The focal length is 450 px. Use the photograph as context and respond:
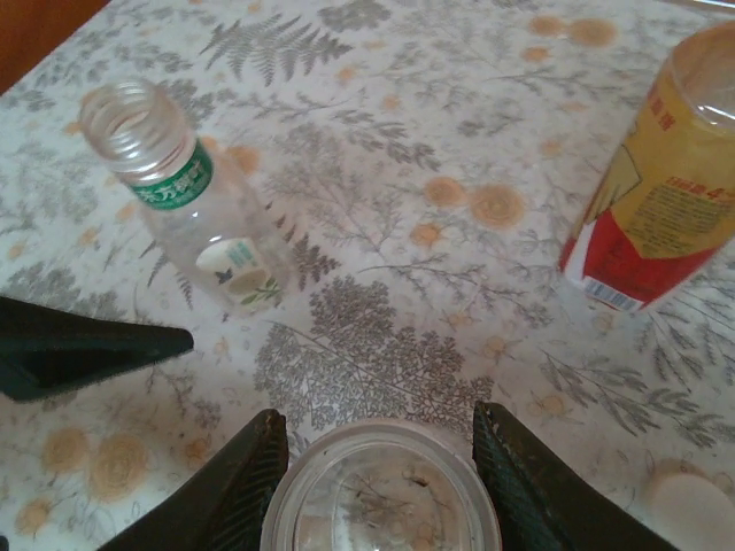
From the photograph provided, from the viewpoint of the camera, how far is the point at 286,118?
0.39m

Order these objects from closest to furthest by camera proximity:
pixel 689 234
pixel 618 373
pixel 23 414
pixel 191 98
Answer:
1. pixel 689 234
2. pixel 618 373
3. pixel 23 414
4. pixel 191 98

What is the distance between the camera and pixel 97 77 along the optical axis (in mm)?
451

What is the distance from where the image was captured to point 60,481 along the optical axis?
0.28m

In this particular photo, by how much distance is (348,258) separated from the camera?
1.048 feet

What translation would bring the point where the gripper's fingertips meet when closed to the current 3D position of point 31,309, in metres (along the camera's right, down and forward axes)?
(-0.118, -0.022, 0.056)

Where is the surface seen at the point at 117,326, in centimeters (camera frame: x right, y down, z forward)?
(-9.4, 1.7, 16.5)

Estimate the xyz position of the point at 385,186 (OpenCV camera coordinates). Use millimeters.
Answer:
(12, -71, 343)

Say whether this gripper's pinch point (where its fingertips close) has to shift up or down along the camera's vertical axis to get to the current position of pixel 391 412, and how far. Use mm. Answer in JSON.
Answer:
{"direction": "down", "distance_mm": 48}

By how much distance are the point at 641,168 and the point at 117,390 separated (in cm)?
32.9

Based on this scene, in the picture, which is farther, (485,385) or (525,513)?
(485,385)

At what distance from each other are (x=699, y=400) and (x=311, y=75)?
38.6cm

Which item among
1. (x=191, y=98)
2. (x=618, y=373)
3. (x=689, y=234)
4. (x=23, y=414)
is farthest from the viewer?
(x=191, y=98)

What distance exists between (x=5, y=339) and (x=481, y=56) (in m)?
0.40

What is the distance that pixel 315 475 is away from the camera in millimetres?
82

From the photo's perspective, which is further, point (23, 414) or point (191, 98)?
point (191, 98)

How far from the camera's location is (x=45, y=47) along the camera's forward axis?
53.1 centimetres

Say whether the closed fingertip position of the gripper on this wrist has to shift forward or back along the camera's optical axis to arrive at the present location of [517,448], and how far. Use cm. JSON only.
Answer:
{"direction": "back", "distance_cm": 2.5}

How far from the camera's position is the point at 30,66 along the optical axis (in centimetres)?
51.2

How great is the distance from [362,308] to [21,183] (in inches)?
13.42

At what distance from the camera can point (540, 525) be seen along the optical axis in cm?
6.0

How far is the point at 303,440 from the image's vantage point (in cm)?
26.8

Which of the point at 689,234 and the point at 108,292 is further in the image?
the point at 108,292

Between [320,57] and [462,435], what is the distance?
35.4cm

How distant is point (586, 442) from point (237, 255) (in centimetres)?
21.9

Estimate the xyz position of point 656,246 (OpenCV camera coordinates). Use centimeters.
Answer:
(13.5, -1.6, 20.8)

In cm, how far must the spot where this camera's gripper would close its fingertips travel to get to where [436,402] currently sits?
18.1
